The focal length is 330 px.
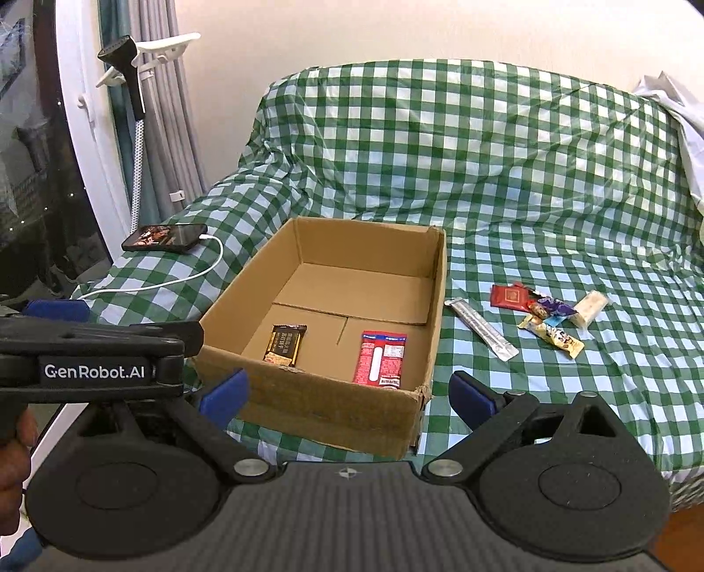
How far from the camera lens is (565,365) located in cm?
43.0

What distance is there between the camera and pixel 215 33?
78.5 centimetres

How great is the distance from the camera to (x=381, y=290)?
0.581 metres

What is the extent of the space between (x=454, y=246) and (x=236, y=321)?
20.14 inches

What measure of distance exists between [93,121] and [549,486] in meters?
1.343

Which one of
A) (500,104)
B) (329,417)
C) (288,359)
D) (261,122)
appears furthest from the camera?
(261,122)

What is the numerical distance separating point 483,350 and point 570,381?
0.503 ft

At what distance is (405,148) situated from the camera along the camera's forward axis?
0.752m

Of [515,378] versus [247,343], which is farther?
[247,343]

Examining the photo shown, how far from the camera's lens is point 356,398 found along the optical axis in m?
0.310

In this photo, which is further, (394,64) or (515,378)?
(394,64)

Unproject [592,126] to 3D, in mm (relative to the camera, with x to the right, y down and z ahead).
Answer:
(627, -430, 590)

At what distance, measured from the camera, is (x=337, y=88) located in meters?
0.728

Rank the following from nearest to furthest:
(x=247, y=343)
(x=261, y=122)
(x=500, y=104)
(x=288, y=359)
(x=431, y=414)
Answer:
(x=431, y=414) < (x=288, y=359) < (x=247, y=343) < (x=500, y=104) < (x=261, y=122)

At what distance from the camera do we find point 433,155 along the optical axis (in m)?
0.740

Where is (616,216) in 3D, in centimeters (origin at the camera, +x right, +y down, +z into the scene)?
(71.8, -20.9, 64.8)

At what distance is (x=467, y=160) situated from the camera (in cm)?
72.0

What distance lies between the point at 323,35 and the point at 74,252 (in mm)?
2235

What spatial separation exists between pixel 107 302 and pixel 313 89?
0.707m

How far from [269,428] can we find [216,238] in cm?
30.7

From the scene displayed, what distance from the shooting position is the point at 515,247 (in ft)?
2.321

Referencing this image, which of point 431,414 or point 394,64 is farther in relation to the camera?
point 394,64

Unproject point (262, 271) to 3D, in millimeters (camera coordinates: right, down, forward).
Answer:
(-140, -37, 519)
